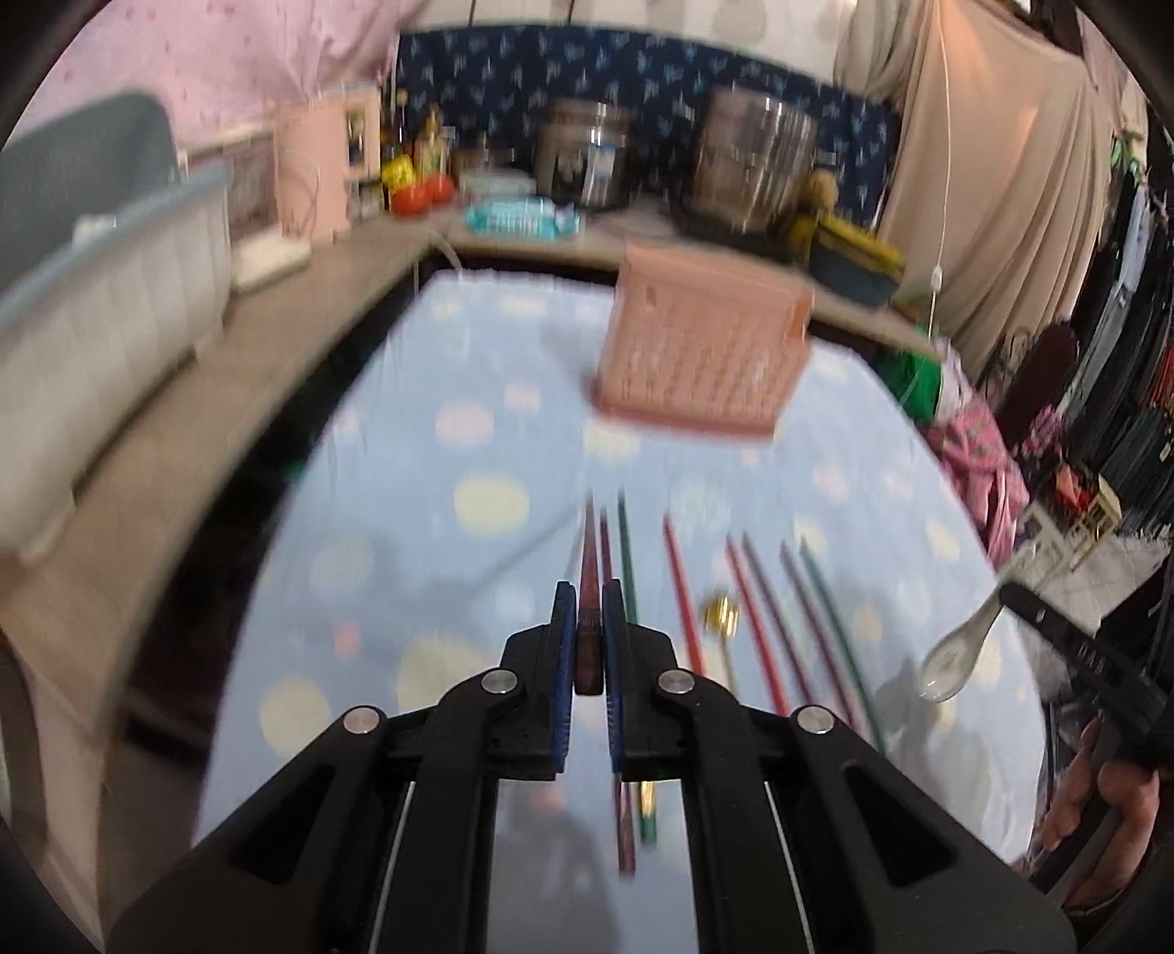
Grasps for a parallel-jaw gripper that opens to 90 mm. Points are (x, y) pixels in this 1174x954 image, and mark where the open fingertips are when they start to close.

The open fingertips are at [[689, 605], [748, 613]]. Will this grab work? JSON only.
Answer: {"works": true}

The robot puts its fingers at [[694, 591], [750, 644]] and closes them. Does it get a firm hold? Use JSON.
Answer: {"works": false, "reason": "slips"}

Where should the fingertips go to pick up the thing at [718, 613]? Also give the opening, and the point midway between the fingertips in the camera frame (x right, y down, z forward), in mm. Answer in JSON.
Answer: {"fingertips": [[679, 613], [757, 620]], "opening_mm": 56, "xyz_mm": [86, 92, 275]}

